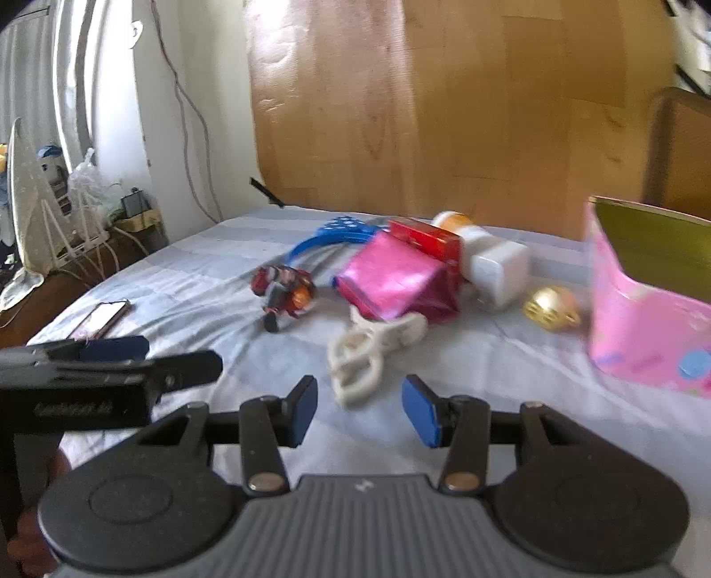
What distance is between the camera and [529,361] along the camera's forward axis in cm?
21.3

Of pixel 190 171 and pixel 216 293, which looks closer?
pixel 216 293

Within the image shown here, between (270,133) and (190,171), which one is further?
(190,171)

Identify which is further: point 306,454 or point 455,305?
point 455,305

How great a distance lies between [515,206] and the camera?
44.0cm

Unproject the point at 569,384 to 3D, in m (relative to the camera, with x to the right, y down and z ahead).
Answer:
(0.137, 0.050, 0.187)

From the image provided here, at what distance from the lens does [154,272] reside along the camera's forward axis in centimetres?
48.0

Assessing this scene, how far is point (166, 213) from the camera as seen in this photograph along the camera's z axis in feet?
2.171

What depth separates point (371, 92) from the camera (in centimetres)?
43.3

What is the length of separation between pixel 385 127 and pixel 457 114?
11.7 centimetres

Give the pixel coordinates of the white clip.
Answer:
(369,351)

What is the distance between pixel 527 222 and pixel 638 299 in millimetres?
338

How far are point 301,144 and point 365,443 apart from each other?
0.540 meters

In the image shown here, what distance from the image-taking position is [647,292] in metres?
0.136

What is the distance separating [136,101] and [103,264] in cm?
45.0

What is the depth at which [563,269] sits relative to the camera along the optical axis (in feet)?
1.125

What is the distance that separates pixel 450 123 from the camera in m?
0.411

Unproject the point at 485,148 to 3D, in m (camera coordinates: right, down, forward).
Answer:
(0.174, -0.230, 0.412)
